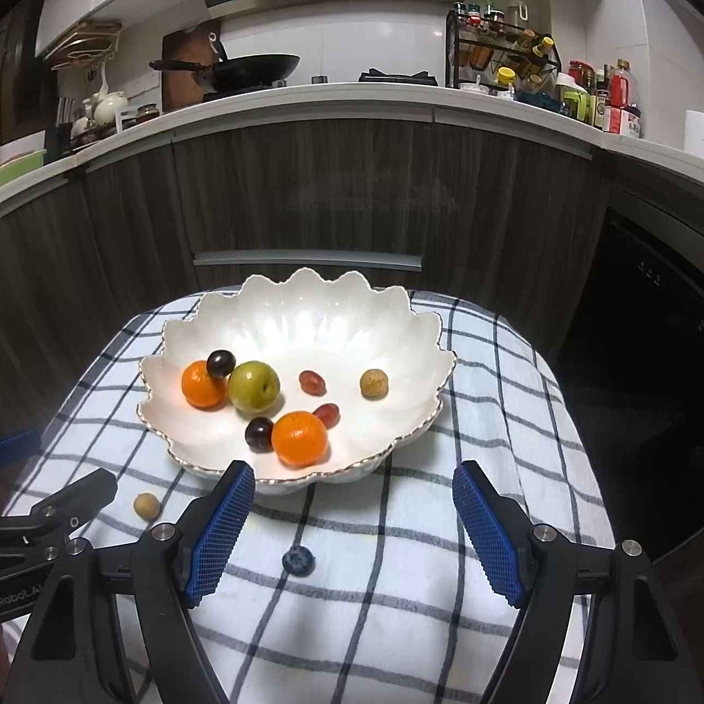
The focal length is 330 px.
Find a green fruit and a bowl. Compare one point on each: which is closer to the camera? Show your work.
Green fruit: pixel (254, 386), depth ≈ 27.9 cm
Bowl: pixel (418, 346), depth ≈ 32.1 cm
Comparison: 27.9 < 32.1
Closer to the camera: green fruit
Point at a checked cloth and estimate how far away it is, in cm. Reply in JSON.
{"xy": [403, 612], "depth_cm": 17.8}
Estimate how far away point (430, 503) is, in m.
0.24
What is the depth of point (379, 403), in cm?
31.2
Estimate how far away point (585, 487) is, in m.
0.23
